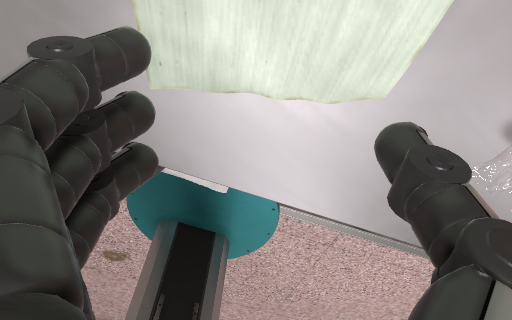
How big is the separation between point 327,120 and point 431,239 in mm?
139

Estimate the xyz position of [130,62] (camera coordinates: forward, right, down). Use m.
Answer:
(0.110, -0.038, -0.029)

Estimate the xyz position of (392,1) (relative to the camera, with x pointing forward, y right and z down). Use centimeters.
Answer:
(18.2, 6.8, -7.9)

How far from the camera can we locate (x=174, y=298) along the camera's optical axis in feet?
2.911

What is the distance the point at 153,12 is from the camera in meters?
0.193

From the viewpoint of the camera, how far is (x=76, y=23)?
0.200 m

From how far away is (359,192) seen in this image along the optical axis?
0.267 meters

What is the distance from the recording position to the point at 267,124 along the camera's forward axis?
0.234m

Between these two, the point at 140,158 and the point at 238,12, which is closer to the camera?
the point at 140,158

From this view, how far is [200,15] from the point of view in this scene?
0.631 ft

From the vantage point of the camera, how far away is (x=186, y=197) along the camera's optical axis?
99.4 cm

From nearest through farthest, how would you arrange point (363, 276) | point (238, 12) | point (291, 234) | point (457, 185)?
point (457, 185)
point (238, 12)
point (291, 234)
point (363, 276)

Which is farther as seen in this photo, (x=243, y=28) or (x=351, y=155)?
(x=351, y=155)

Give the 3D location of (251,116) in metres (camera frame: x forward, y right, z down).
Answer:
(0.231, -0.003, -0.028)

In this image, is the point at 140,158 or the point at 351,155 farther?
the point at 351,155

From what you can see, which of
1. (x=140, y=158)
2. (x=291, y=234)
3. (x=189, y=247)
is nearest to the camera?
(x=140, y=158)

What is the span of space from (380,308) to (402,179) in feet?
6.121

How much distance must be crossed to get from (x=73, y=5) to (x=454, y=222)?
0.205m

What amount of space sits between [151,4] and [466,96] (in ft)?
0.609

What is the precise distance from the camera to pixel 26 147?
66 mm

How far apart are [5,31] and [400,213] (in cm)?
22.7

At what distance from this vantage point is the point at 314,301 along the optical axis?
1.745 m

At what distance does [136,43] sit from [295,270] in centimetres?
158.8
